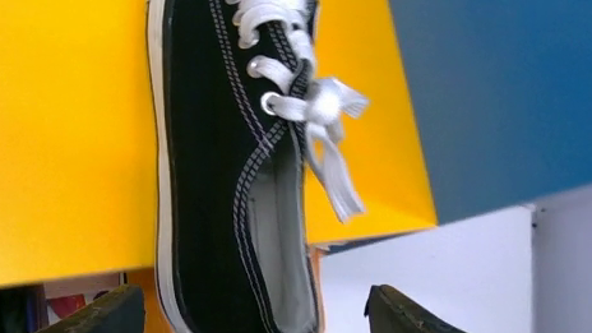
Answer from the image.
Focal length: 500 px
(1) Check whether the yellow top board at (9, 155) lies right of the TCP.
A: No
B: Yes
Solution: A
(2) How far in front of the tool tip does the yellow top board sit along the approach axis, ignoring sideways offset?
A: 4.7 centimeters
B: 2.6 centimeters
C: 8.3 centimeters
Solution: C
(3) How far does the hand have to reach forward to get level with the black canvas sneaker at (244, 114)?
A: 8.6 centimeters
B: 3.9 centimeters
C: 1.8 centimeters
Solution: A
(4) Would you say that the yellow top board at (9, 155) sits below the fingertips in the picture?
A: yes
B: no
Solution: B
